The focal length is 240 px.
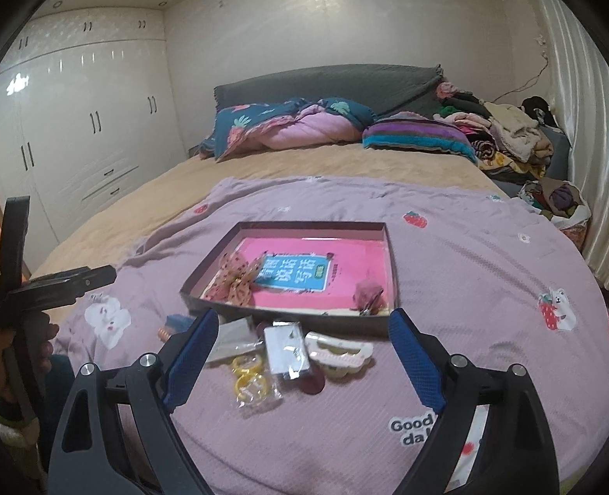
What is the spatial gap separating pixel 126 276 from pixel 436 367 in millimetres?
585

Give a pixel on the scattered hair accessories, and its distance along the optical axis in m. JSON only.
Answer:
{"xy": [290, 350], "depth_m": 0.239}

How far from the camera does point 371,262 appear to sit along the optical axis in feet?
1.284

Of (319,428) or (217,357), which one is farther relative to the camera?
(217,357)

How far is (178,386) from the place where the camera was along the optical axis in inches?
2.58

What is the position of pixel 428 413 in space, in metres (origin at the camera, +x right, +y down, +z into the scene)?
(0.128, 0.169, 0.176)

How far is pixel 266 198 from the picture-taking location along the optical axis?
2.149 ft

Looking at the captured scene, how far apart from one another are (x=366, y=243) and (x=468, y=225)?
0.251 meters

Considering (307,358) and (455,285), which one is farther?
(455,285)

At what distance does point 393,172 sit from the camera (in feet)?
2.598

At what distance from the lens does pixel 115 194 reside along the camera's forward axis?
1772 mm

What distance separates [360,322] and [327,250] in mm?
195

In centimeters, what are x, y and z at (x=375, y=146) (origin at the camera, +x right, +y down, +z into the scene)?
(37.2, -52.8, 112.8)

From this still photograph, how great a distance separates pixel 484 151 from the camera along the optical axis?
3.760ft

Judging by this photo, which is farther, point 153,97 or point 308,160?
point 153,97

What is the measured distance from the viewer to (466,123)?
1158 millimetres

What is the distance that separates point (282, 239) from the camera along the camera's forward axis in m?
0.488

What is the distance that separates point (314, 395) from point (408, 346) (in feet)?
0.588
